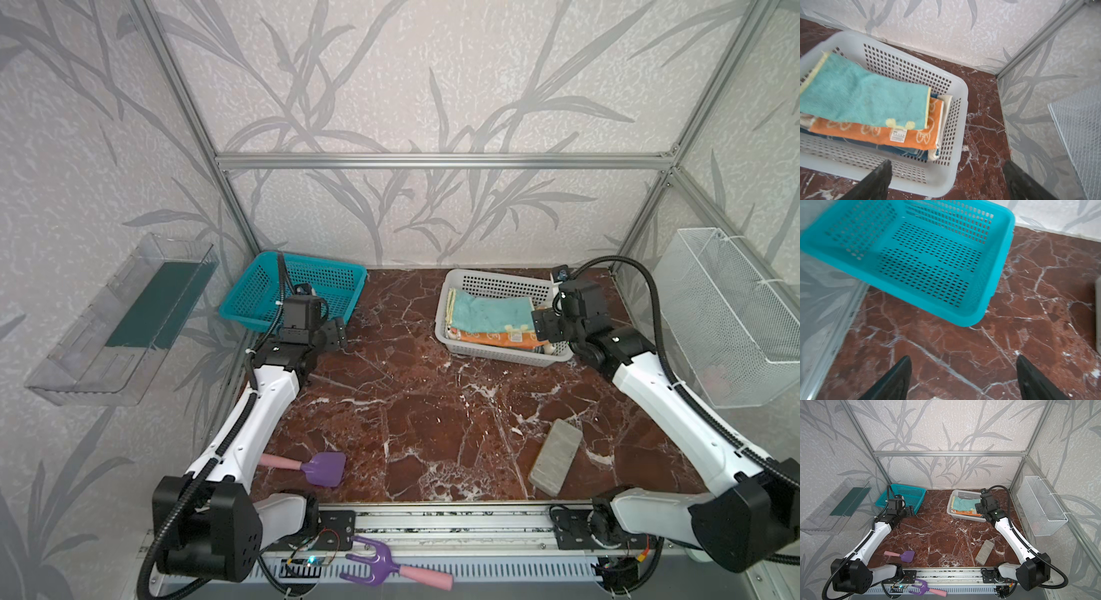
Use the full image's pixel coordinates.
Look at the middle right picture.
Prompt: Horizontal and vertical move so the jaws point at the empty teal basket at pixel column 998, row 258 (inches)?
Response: About 2.6 inches right and 1.4 inches up.

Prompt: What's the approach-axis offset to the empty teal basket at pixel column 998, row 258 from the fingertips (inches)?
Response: 6.7 inches more.

